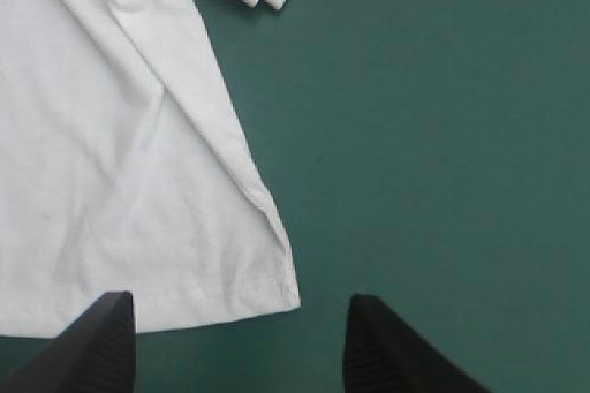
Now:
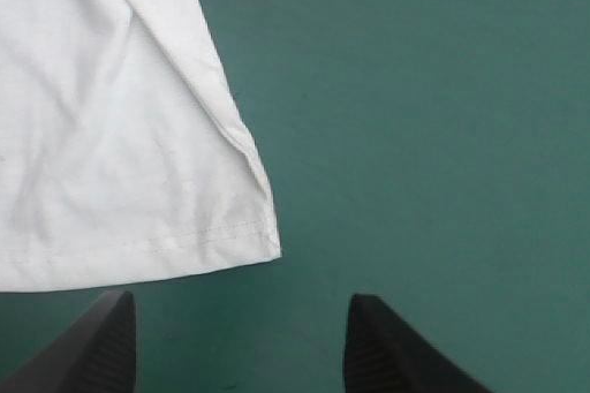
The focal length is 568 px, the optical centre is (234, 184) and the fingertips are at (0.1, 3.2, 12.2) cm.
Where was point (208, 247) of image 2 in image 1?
[233, 297]
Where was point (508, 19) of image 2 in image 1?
[512, 90]
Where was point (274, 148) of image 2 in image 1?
[293, 208]
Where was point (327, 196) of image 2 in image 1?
[342, 251]
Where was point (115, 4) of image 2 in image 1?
[149, 81]
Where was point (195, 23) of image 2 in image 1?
[219, 97]
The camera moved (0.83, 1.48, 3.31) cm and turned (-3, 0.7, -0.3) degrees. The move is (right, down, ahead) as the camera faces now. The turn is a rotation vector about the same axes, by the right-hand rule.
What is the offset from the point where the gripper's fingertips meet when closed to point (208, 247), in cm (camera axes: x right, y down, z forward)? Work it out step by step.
In image 1: (233, 297)
Lens distortion: small
With the camera's turn undone = (233, 297) rotated by (3, -0.7, 0.3) degrees = (226, 266)
Parallax in y = 266 - 247 = 19 px
Pixels from centre = 266 - 184 = 82 px
Depth = (focal length * move down - pixels from centre * move ahead) / parallax = (568 * 1.48 - 82 * 3.31) / 19 = (840.64 - 271.42) / 19 = 569.22 / 19 = 30.0 cm
Right of the camera = (x - centre x) * depth / focal length = (208 - 234) * 30.0 / 568 = -1.4 cm
Down from the camera = (y - centre y) * depth / focal length = (247 - 184) * 30.0 / 568 = 3.3 cm
Offset = (right, down, depth) - fingertips = (-1.4, 3.3, 30.0) - (0.1, 3.2, 12.2) = (-1.5, 0.1, 17.8) cm
Between the fingers? no
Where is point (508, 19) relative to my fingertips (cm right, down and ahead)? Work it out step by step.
In image 1: (512, 90)
Lens distortion: small
With the camera's turn undone = (512, 90) rotated by (3, -0.7, 0.3) degrees = (507, 61)
Parallax in y = 61 - 19 = 42 px
Pixels from centre = 61 - 184 = -123 px
Depth = (focal length * move down - pixels from centre * move ahead) / parallax = (568 * 1.48 - (-123) * 3.31) / 42 = (840.64 - (-407.13)) / 42 = 1247.77 / 42 = 29.7 cm
Right of the camera ≈ 14.2 cm
Down from the camera ≈ -8.6 cm
Offset = (right, down, depth) - fingertips = (14.2, -8.6, 29.7) - (0.1, 3.2, 12.2) = (14.1, -11.8, 17.5) cm
Between the fingers? no
